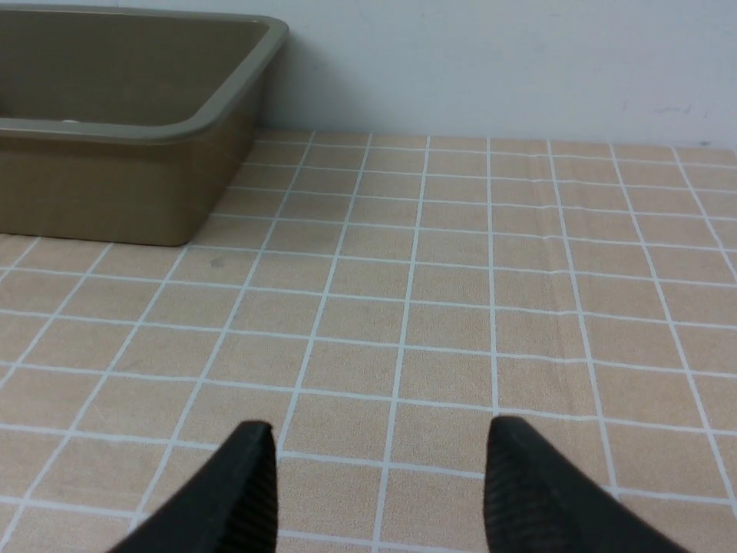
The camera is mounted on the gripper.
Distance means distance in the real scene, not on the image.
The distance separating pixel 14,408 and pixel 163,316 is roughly 3.5 in.
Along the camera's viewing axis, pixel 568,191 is 19.8 in out.
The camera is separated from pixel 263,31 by 20.7 in.
